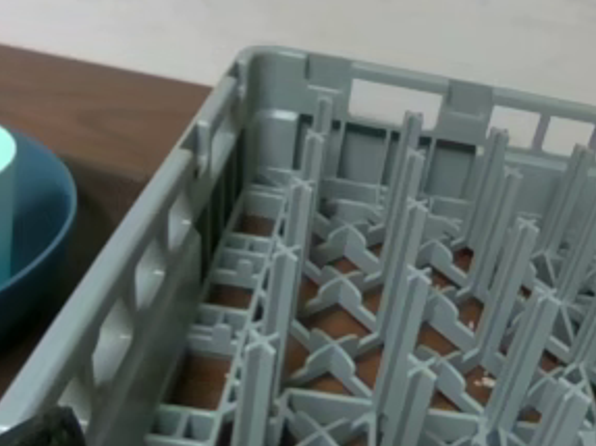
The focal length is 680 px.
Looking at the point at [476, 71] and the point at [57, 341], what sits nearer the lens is the point at [57, 341].
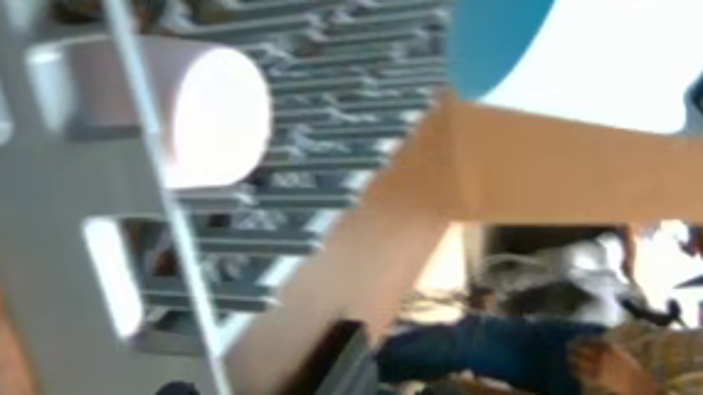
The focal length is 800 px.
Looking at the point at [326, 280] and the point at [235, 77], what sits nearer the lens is the point at [235, 77].
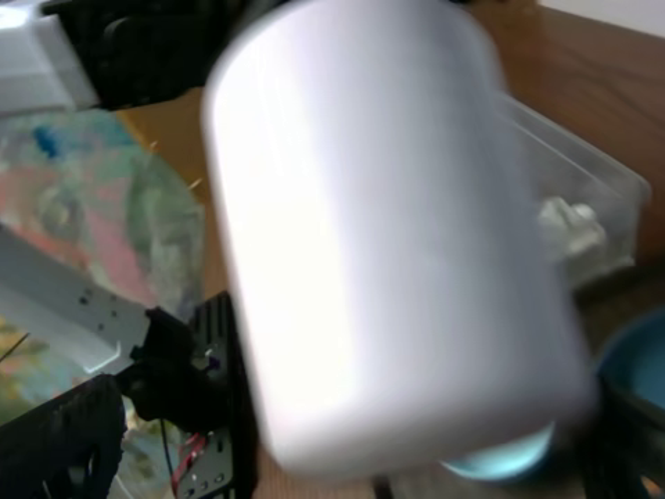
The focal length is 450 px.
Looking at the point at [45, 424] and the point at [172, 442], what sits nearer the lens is the point at [45, 424].
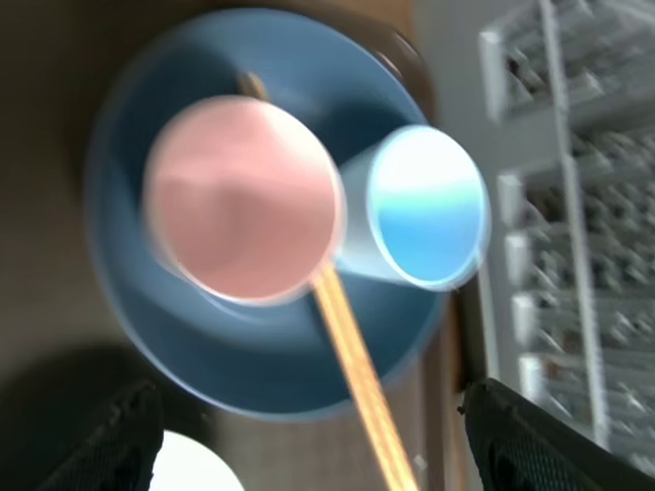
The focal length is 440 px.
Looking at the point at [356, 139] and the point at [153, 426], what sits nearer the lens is the point at [153, 426].
